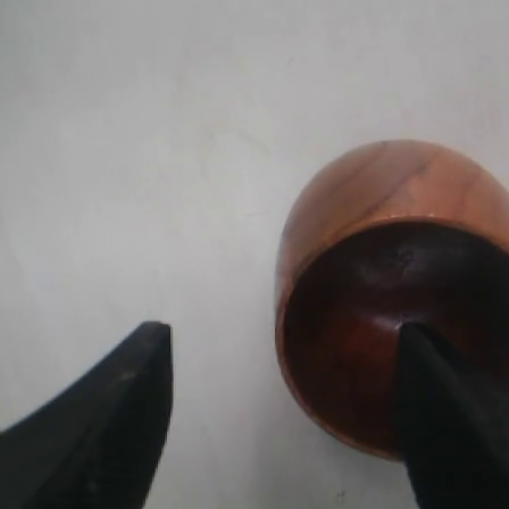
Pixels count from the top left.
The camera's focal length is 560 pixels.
Prompt: Relative to my fingertips, how far to the side is the wooden cup near [403, 249]? Reply in plain English.
Response: Around 0.036 m to the right.

Prompt: How deep is the wooden cup near [403, 249] relative to the fingertips, in the gripper's pointing direction? Reply in plain English.
Response: 0.053 m forward.

